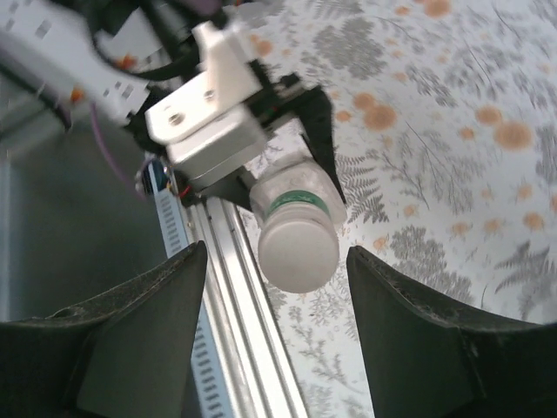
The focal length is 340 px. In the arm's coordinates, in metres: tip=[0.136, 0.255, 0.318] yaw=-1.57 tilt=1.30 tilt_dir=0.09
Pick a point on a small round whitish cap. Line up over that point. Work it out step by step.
Small round whitish cap: pixel (298, 243)
Going straight down, the gripper lands at: (285, 259)
Offset right in the picture ~ 0.007 m
Offset up in the picture ~ 0.007 m
Picture right, in the arm's axes = (cos(yaw), sin(yaw)) = (cos(-1.57), sin(-1.57)) = (0.001, -1.000)
Picture up, in the arm's axes = (-sin(yaw), cos(yaw)) = (1.000, 0.001)
Move = offset right * picture right + offset up * picture up = 0.007 * (0.001, -1.000) + 0.007 * (1.000, 0.001) = (0.007, -0.007) m
New position = tip + move = (0.136, 0.255) + (0.007, -0.007) = (0.143, 0.248) m
Length of the move = sqrt(0.007**2 + (-0.007)**2) = 0.010 m
Lined up to begin with (within 0.02 m)? 0.010 < 0.02, so yes
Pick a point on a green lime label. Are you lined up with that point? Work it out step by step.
Green lime label: pixel (294, 196)
Going straight down, the gripper lands at: (285, 259)
Offset right in the picture ~ -0.002 m
Offset up in the picture ~ 0.044 m
Picture right, in the arm's axes = (cos(yaw), sin(yaw)) = (cos(-1.57), sin(-1.57)) = (0.001, -1.000)
Picture up, in the arm's axes = (-sin(yaw), cos(yaw)) = (1.000, 0.001)
Move = offset right * picture right + offset up * picture up = -0.002 * (0.001, -1.000) + 0.044 * (1.000, 0.001) = (0.044, 0.002) m
New position = tip + move = (0.136, 0.255) + (0.044, 0.002) = (0.180, 0.257) m
Length of the move = sqrt(0.044**2 + 0.002**2) = 0.044 m
Lined up (within 0.02 m)? 0.044 >= 0.02, so no
